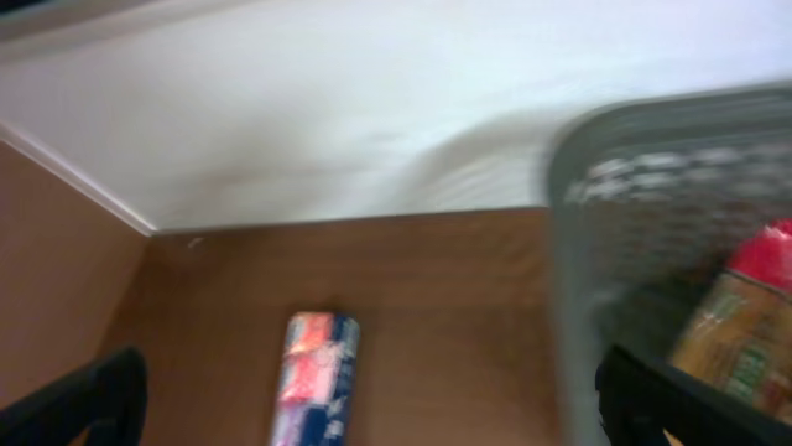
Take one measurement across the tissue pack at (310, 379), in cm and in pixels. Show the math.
Physical size ≈ 9.0 cm
Endpoints: (281, 375), (353, 386)
Size in the image = √((353 - 281)² + (386 - 375)²) = 73 px
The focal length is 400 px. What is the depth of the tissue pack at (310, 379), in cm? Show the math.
Distance from the camera = focal length × physical size / size in the image = 400 × 9.0 / 73 = 49.3 cm
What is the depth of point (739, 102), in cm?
26.6
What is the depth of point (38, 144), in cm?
55.9
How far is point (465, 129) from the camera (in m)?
0.464
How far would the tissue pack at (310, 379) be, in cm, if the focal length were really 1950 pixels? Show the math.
Distance from the camera = focal length × physical size / size in the image = 1950 × 9.0 / 73 = 240.4 cm
